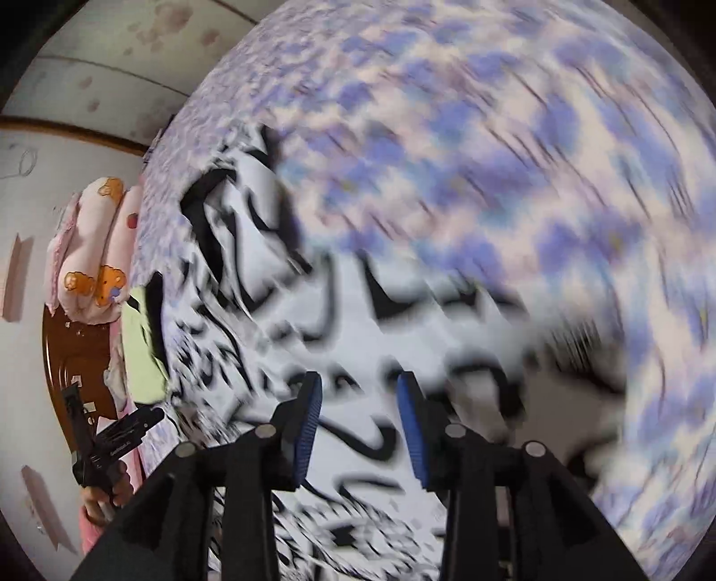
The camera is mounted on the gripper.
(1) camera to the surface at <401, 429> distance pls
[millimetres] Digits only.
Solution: 171
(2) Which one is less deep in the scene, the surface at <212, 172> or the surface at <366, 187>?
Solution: surface at <366, 187>
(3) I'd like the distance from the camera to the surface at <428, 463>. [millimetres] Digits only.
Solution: 68
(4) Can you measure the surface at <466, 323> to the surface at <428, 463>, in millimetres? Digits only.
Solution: 96
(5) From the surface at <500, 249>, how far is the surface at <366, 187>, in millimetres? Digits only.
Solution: 111
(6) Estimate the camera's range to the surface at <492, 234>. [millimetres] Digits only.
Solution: 148
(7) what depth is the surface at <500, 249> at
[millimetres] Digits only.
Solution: 145
